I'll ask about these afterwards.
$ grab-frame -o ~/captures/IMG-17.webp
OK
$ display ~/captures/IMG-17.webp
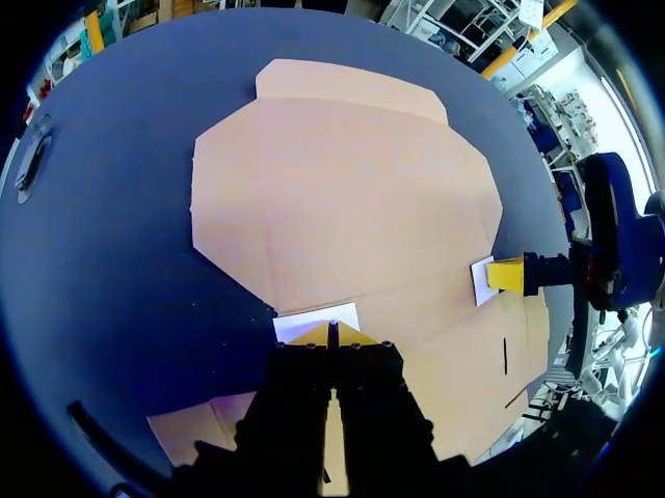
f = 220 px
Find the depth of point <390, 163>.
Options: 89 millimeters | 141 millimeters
141 millimeters
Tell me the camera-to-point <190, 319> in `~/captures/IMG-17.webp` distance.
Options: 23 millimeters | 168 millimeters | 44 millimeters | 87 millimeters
87 millimeters
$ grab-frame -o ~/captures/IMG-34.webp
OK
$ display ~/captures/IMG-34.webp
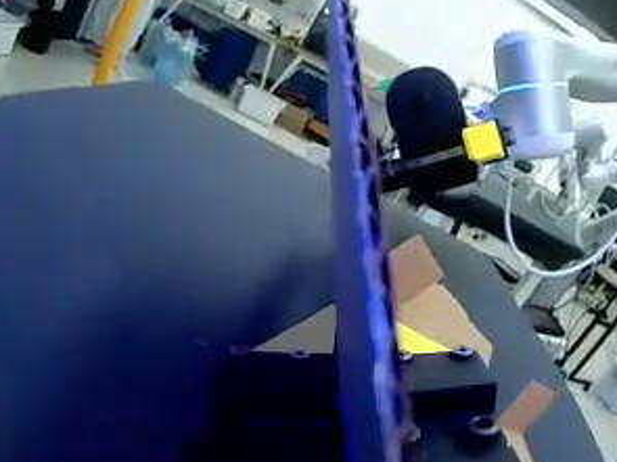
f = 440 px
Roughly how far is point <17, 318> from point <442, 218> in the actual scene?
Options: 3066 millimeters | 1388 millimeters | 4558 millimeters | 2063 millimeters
1388 millimeters
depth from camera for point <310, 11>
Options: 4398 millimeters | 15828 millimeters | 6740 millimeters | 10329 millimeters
4398 millimeters
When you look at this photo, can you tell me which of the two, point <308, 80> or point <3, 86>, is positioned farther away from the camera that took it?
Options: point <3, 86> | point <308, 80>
point <308, 80>
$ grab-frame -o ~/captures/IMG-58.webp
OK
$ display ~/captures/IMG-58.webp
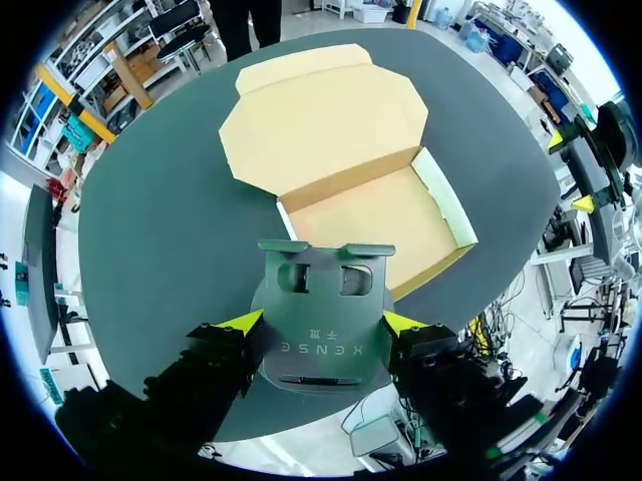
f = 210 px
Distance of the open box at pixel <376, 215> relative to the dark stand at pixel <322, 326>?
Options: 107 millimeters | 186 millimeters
186 millimeters
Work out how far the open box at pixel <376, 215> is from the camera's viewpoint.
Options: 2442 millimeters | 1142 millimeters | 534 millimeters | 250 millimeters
250 millimeters
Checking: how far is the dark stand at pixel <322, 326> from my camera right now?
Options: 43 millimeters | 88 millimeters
88 millimeters
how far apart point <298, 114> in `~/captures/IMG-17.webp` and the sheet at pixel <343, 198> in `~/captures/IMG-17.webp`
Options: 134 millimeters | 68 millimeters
68 millimeters
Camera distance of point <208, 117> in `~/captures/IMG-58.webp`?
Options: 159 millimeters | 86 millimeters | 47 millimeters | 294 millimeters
294 millimeters
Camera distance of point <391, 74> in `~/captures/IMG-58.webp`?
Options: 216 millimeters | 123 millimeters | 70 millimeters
216 millimeters
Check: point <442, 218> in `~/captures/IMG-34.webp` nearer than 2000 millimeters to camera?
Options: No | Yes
Yes
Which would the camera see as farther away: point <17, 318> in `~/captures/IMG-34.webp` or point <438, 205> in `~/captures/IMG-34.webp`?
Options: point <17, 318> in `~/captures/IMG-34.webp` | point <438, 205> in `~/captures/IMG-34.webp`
point <438, 205> in `~/captures/IMG-34.webp`
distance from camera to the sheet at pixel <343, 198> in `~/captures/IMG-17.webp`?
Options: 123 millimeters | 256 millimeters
123 millimeters
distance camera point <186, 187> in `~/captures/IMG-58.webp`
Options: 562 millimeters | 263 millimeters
263 millimeters
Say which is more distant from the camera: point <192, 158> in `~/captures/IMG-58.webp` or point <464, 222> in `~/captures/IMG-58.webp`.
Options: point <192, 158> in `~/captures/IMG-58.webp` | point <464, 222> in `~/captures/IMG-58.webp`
point <192, 158> in `~/captures/IMG-58.webp`
